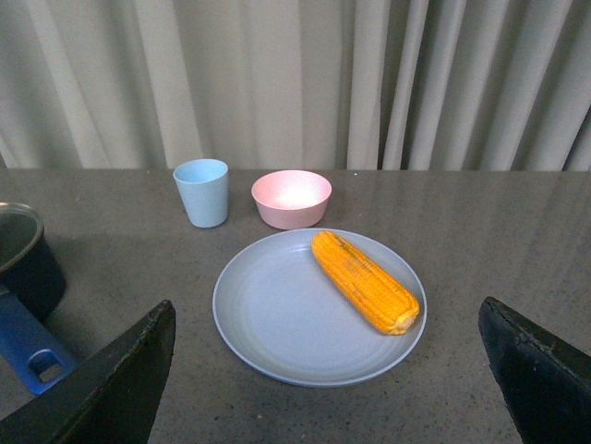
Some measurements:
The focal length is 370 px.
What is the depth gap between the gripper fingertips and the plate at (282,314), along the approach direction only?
approx. 22.3 cm
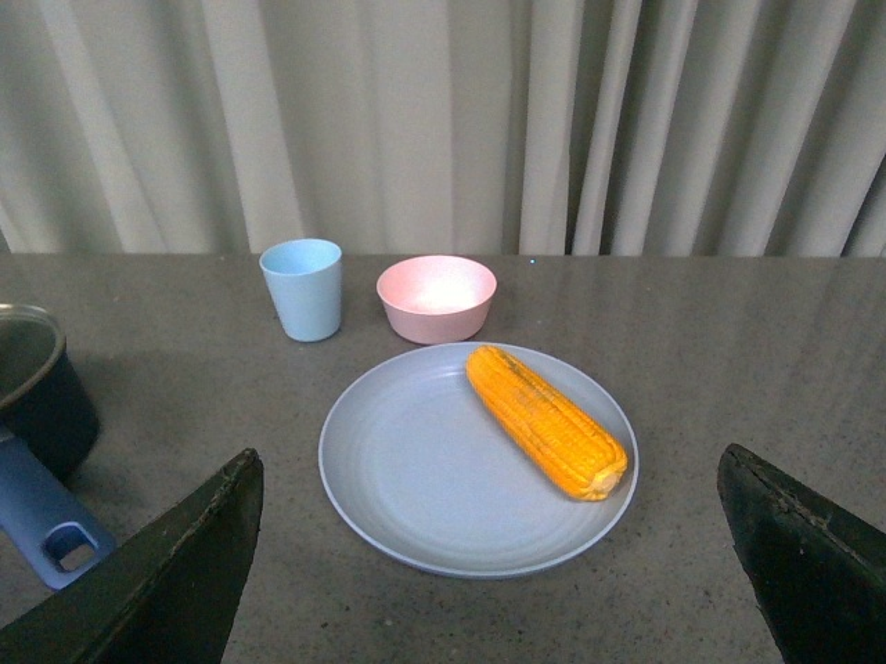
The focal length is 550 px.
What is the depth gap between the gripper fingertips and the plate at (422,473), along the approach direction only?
approx. 22.1 cm
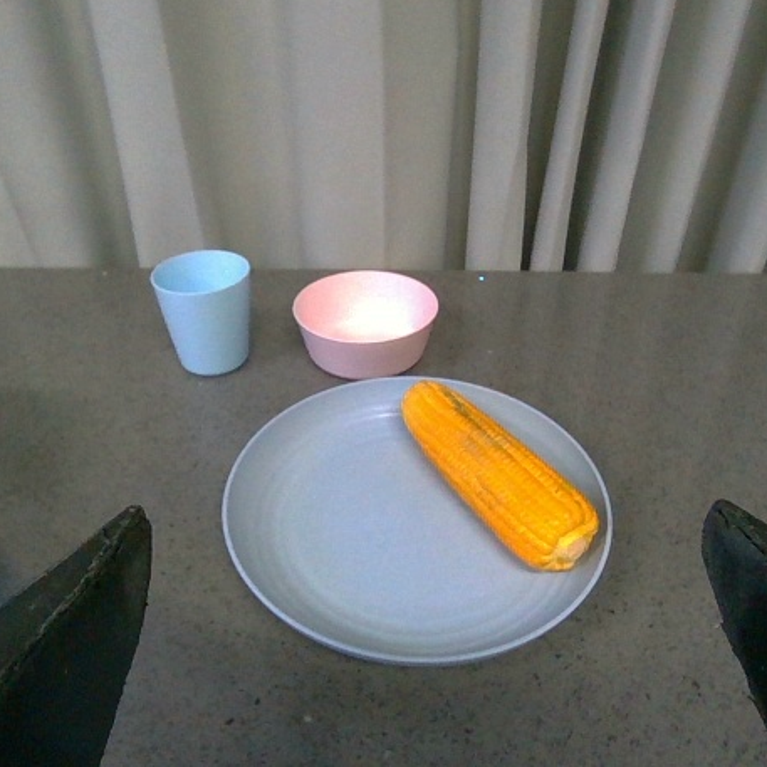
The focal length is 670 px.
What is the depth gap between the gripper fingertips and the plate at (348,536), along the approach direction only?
approx. 22.0 cm
